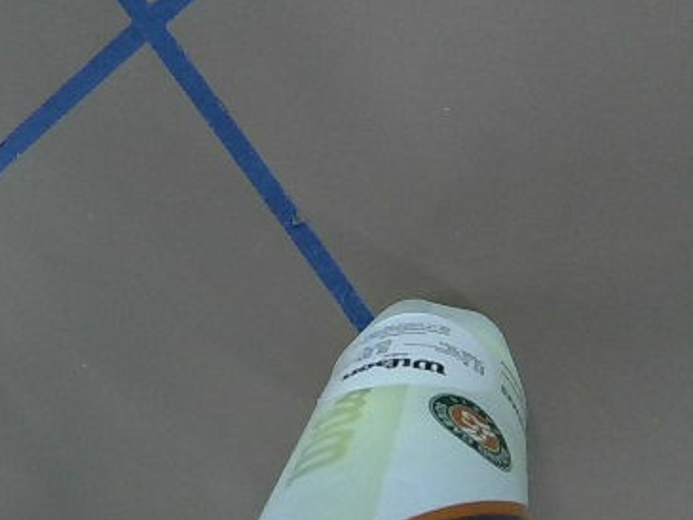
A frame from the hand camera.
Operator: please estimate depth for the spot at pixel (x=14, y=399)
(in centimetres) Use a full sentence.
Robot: Measured from the camera, the spot at pixel (x=14, y=399) is 41.8 centimetres away.
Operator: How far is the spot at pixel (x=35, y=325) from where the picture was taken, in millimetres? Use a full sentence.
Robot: The distance from the camera to the spot at pixel (x=35, y=325) is 407 millimetres.
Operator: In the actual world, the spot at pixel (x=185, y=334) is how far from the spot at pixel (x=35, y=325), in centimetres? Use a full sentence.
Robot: The distance of the spot at pixel (x=185, y=334) from the spot at pixel (x=35, y=325) is about 7.6 centimetres.
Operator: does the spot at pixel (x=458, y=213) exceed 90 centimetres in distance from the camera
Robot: No
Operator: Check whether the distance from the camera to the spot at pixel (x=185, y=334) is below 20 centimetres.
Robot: No
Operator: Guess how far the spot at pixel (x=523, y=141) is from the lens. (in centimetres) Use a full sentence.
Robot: The camera sees the spot at pixel (x=523, y=141) at a depth of 35.0 centimetres.
